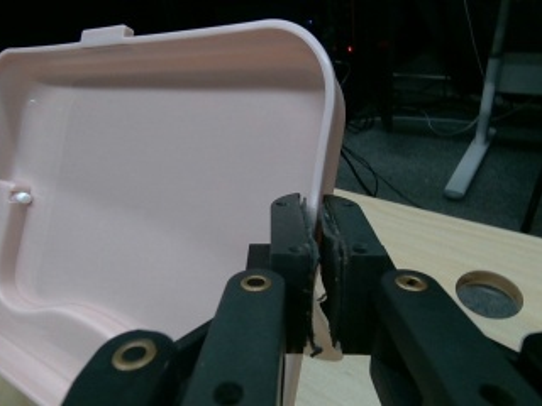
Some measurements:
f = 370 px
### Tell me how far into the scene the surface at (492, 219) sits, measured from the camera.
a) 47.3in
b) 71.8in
a

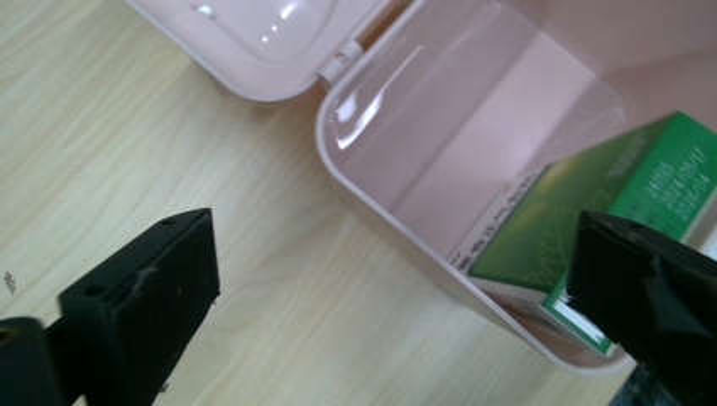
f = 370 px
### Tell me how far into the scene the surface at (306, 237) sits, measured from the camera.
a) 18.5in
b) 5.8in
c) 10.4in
c

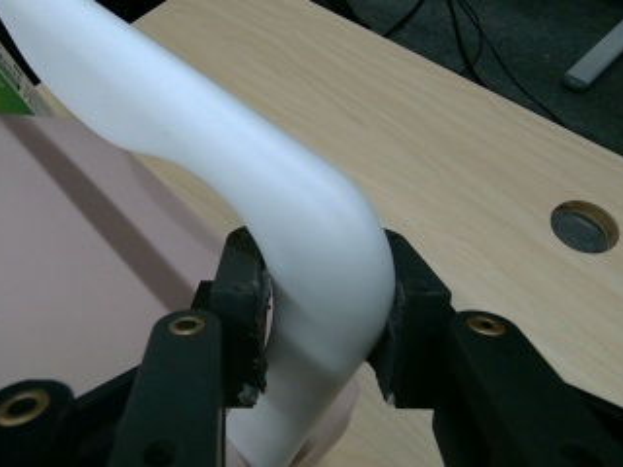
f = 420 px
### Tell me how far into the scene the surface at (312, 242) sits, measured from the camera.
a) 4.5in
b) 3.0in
b

